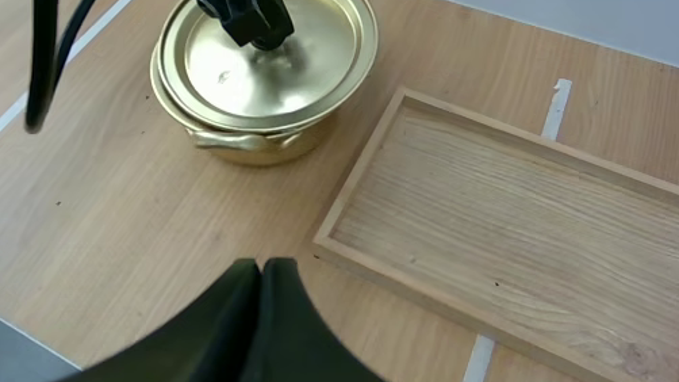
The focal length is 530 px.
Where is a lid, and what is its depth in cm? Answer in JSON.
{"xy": [233, 87], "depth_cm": 39.3}
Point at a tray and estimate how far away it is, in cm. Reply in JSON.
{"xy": [582, 262], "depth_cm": 37.2}
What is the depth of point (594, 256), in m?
0.375
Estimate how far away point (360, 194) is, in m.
0.410
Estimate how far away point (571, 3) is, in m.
0.484
